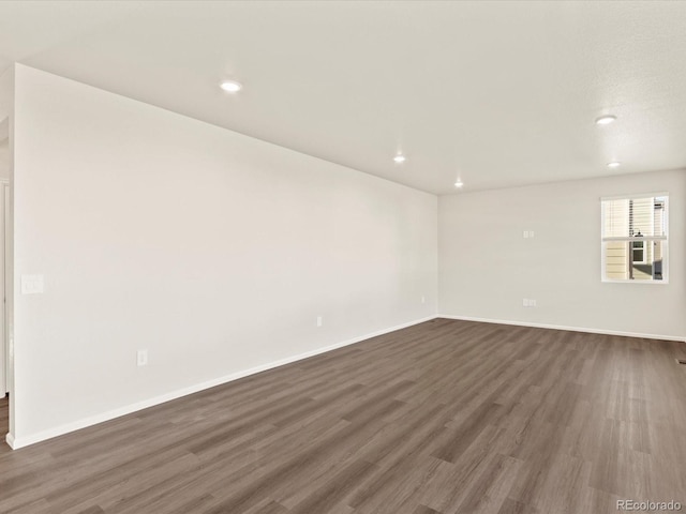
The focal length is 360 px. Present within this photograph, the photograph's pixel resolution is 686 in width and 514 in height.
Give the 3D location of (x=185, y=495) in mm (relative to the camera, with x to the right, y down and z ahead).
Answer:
(-842, 1279, 1937)

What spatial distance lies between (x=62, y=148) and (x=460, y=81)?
9.61 ft

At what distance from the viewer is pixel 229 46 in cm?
221

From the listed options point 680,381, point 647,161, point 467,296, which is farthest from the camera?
point 467,296

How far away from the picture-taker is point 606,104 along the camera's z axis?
3.02 metres

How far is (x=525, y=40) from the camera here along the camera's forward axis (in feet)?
6.93

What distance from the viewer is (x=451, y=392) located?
133 inches

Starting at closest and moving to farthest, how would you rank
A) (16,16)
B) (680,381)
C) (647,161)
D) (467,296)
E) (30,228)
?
1. (16,16)
2. (30,228)
3. (680,381)
4. (647,161)
5. (467,296)

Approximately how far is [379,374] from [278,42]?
10.5 ft

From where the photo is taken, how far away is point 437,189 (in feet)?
22.7

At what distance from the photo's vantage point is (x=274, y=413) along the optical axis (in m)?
2.94

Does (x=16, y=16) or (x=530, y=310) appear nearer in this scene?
(x=16, y=16)

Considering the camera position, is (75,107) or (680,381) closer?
(75,107)

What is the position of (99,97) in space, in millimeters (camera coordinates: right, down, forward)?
(-1898, -1239, 2811)

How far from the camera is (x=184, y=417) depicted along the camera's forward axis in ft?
9.40

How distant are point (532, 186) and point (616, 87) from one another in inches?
162

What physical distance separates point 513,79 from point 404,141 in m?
1.58

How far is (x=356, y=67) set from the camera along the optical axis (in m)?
2.46

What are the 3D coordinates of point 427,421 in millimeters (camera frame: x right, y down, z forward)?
(653, 1277, 2803)

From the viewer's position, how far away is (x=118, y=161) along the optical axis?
9.50 ft

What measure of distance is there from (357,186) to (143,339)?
355 centimetres

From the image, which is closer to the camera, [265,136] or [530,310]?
[265,136]

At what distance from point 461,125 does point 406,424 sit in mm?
2776
